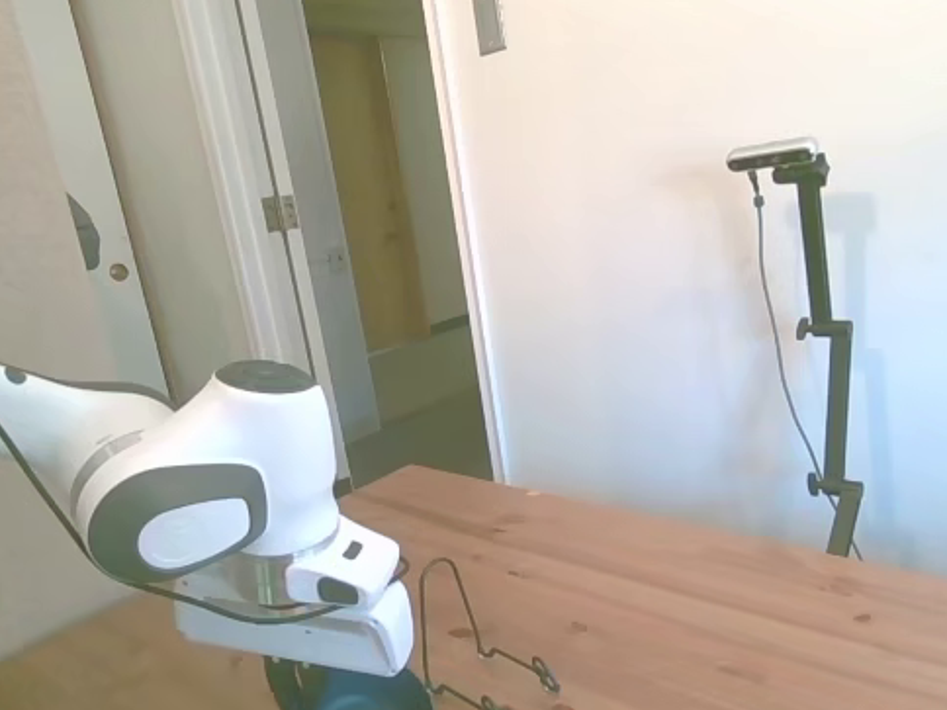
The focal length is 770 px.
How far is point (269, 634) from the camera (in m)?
0.635
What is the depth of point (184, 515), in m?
0.497
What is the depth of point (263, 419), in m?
0.532
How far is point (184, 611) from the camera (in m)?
0.642
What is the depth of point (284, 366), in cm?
57.3
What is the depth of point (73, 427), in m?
0.553
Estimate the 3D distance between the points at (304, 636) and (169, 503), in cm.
19.8
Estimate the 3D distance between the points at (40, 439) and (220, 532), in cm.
15.5
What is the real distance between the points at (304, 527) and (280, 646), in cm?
13.0
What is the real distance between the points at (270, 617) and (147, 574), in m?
0.149
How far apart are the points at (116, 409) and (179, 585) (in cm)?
16.4
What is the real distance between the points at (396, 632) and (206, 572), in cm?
16.3
